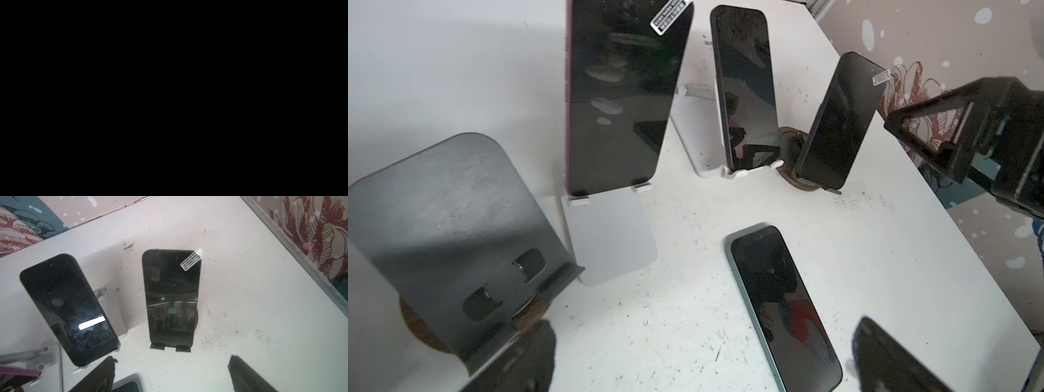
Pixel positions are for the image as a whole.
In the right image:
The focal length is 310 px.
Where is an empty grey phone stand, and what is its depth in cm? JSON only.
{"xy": [446, 221], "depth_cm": 15.5}
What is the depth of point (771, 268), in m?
0.312
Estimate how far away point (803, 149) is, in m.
0.364
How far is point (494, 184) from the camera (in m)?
0.170
